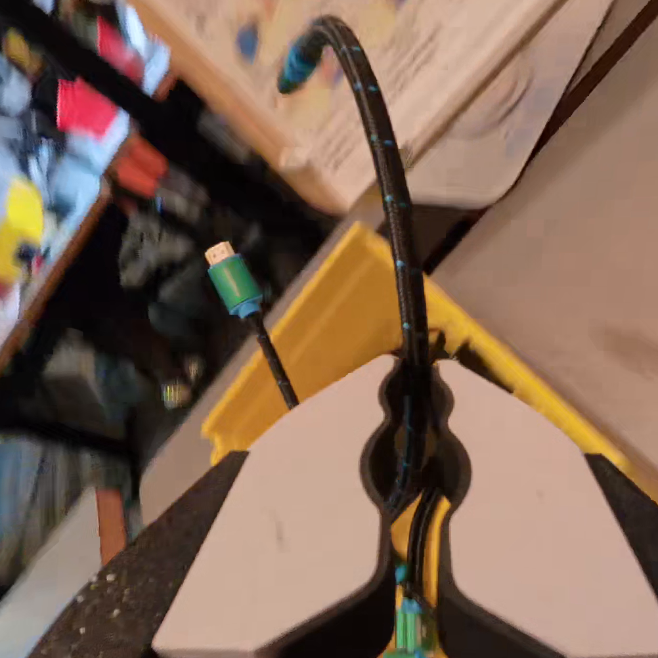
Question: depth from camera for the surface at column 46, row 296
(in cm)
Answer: I'd say 164 centimeters.

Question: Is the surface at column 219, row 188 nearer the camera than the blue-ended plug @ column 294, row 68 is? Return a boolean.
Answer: false

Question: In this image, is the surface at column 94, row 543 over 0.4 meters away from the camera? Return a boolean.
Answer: true

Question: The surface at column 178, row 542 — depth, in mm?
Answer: The camera is 78 millimeters from the surface at column 178, row 542.

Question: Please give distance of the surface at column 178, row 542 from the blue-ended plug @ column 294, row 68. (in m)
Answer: 0.16 meters

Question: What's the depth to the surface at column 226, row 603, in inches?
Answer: I'd say 3 inches.

